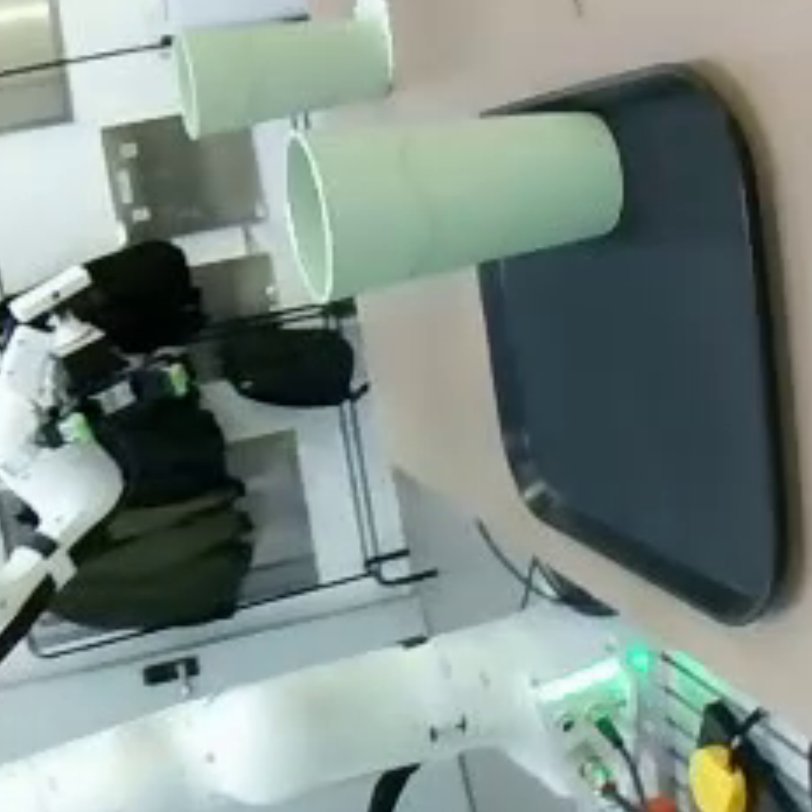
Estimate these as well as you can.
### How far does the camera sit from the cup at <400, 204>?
I'd say 22.6 inches.

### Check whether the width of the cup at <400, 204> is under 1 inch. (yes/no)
No

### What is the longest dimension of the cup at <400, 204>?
I'd say 6.8 inches.

